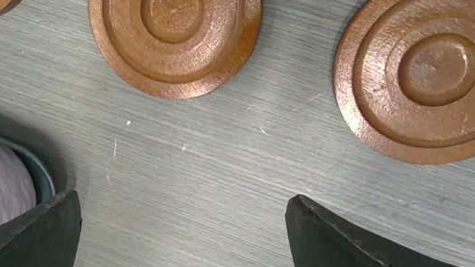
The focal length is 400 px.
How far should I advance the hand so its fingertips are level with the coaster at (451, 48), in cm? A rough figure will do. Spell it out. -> ten centimetres
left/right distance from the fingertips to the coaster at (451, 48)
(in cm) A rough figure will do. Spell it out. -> right fifteen centimetres
